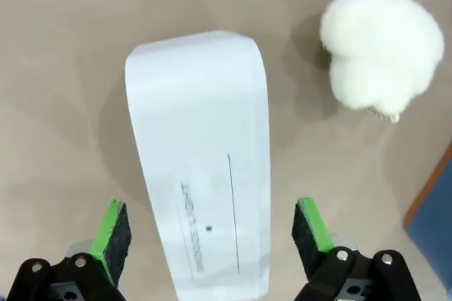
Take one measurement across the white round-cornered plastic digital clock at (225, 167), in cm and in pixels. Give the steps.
True span ≈ 4.5 cm
Edge pixels: (145, 178), (269, 161)
Span in the image = √((269 - 145)² + (178 - 161)²) = 125 px
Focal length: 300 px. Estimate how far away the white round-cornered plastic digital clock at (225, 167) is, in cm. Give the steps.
Depth = focal length · true span / span in the image = 300 · 4.5 / 125 = 10.8 cm
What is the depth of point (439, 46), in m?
0.138
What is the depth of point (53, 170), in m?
0.175
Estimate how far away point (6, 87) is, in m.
0.151
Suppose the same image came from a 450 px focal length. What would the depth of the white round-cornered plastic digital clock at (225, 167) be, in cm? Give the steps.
Depth = focal length · true span / span in the image = 450 · 4.5 / 125 = 16.2 cm
